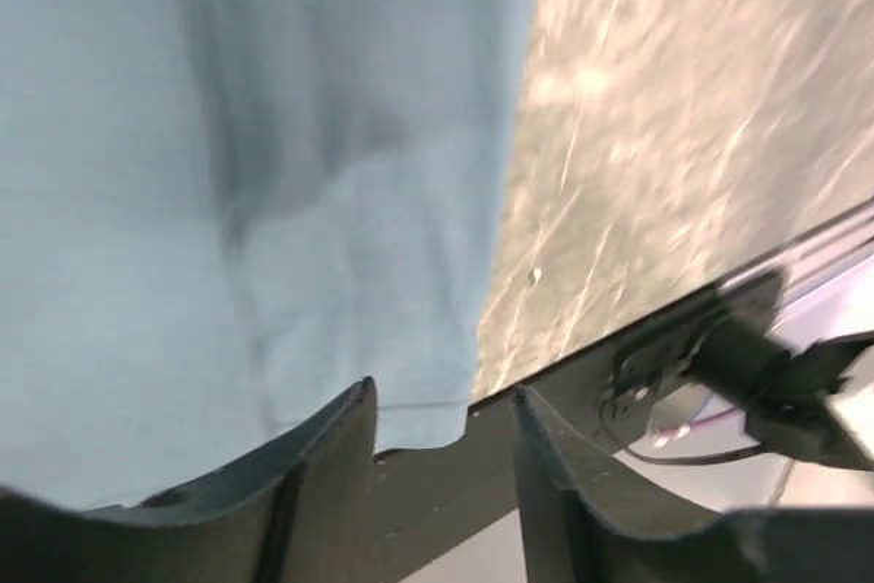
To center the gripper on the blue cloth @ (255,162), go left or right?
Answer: left
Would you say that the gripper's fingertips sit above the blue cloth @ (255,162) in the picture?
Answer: no
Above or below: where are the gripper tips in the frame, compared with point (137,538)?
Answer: above
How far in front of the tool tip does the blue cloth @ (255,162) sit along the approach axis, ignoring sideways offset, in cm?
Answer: around 9.9 centimetres
